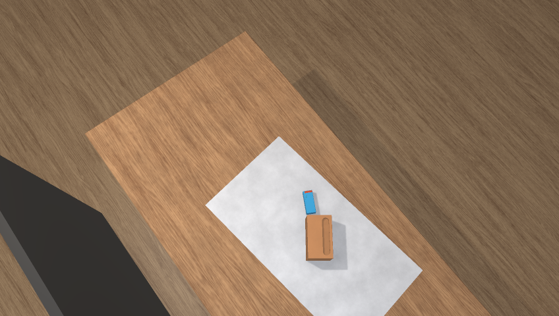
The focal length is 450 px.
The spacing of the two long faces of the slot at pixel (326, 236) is 18mm.
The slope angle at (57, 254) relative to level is 90°.
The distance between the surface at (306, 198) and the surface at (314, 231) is 102mm.
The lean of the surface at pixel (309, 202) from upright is 89°.
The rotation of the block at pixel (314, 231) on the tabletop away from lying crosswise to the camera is 90°.
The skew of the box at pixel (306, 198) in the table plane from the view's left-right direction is 81°.
